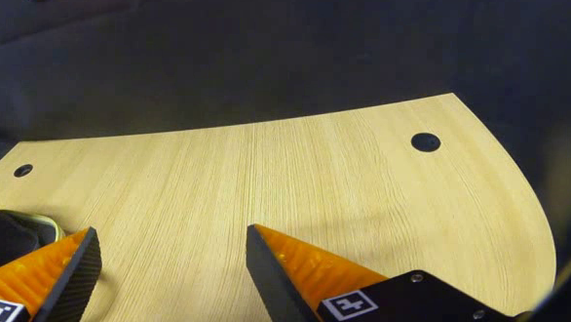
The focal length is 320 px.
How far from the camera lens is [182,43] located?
1.418 ft

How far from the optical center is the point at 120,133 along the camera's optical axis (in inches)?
22.93

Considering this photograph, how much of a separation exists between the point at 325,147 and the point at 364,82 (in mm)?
148

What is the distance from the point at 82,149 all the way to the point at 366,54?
0.607 m

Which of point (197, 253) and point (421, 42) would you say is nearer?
point (197, 253)

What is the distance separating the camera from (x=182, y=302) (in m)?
0.333

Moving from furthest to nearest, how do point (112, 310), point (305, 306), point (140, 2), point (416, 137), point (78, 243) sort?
point (416, 137), point (140, 2), point (112, 310), point (78, 243), point (305, 306)

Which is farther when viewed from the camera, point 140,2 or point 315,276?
point 140,2

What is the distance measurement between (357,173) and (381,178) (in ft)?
0.133

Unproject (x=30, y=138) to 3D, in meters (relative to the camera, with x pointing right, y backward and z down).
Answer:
(-0.599, -0.571, -0.036)

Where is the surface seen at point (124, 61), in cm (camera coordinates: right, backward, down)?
(-26.3, -44.5, -18.4)

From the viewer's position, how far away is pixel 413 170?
1.536 ft

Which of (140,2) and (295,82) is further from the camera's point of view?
(295,82)

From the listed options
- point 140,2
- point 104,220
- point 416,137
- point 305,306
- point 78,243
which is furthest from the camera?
point 416,137

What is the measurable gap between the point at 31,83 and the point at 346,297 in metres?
0.656

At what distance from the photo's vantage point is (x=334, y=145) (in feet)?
1.744

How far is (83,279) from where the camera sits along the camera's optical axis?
107 mm

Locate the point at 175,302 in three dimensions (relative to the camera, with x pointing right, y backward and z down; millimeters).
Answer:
(-110, -332, 201)

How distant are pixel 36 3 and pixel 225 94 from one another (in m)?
0.379

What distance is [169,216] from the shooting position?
1.445 feet

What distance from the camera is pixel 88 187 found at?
485 mm

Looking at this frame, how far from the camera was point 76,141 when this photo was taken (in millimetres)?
591

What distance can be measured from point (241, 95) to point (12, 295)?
1.644ft
